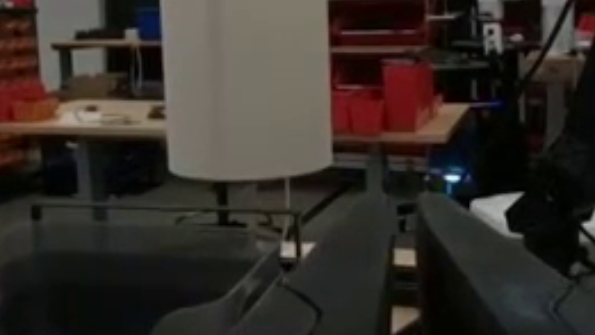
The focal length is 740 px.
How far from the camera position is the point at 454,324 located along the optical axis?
8.6 cm

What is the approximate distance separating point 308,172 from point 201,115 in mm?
114

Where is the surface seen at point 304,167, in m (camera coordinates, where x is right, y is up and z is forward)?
(0.008, 0.001, 0.704)

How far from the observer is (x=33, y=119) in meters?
3.104

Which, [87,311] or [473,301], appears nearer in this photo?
[473,301]

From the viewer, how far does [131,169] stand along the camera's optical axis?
390.1 centimetres

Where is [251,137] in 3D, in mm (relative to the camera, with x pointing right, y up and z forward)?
(-41, 28, 684)

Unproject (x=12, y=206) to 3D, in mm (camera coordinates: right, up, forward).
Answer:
(-1507, -197, 4056)

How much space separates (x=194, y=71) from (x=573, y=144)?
1.197 feet

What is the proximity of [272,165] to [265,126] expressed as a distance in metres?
0.037

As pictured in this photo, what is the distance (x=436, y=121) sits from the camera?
2550 mm

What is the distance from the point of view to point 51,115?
3.140 metres

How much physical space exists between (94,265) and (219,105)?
19.8 centimetres

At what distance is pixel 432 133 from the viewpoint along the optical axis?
94.52 inches

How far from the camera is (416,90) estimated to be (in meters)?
2.460

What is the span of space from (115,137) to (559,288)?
9.436ft

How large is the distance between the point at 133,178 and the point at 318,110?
329.6 cm

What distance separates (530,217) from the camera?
2.397ft

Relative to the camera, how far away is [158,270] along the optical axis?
53.1cm
